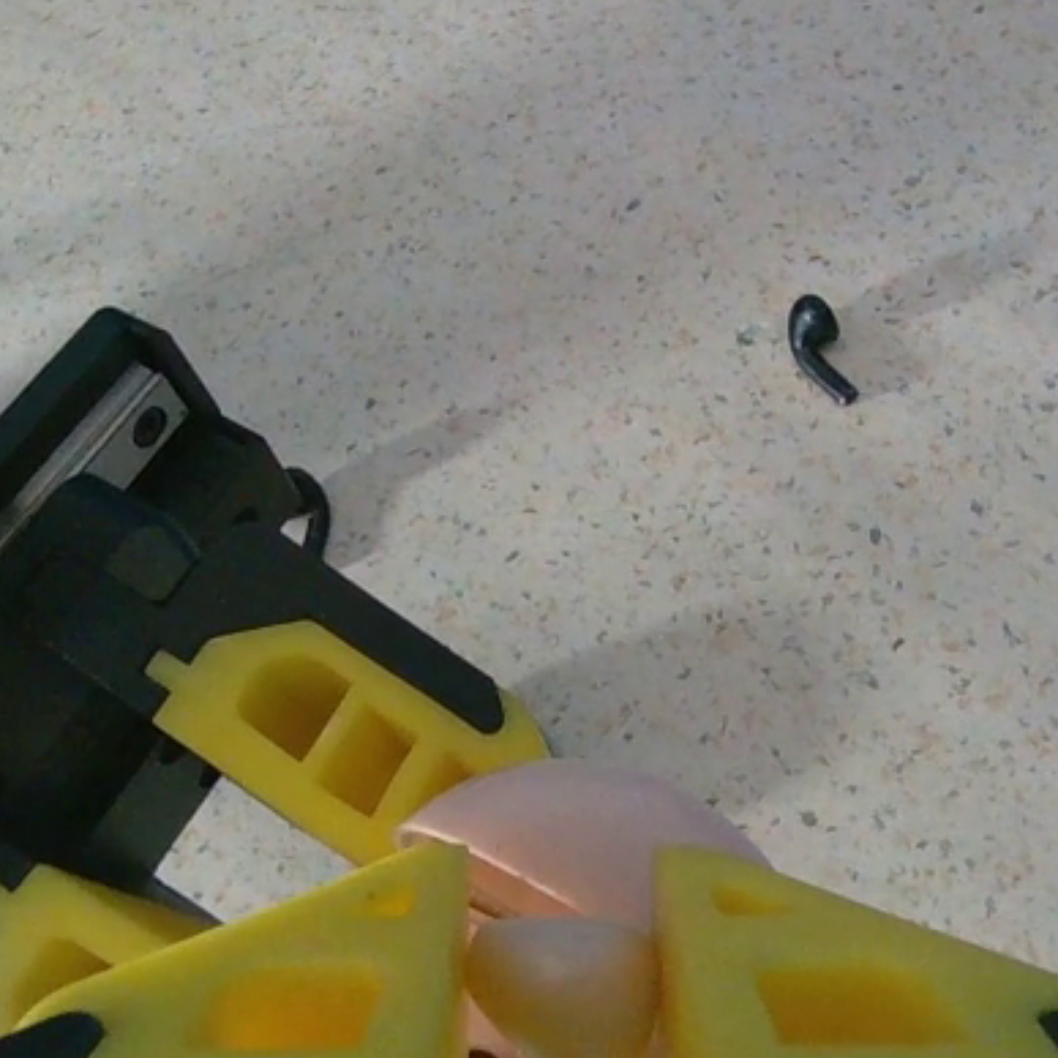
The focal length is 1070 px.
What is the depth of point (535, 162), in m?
0.36
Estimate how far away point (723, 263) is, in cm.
32.5
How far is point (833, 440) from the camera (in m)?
0.29
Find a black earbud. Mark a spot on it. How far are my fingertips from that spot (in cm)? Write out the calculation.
Where the fingertips would meet: pixel (562, 901), depth ~ 9.3 cm
Black earbud: pixel (811, 328), depth ~ 29.6 cm
Ahead = object depth - fingertip depth = 29.6 - 9.3 = 20.3 cm
Right of the fingertips ~ 7.2 cm
Down from the fingertips ~ -8.3 cm
Total distance = sqrt(ahead**2 + right**2 + down**2) = sqrt(20.3**2 + 7.2**2 + (-8.3)**2) = 23.1 cm
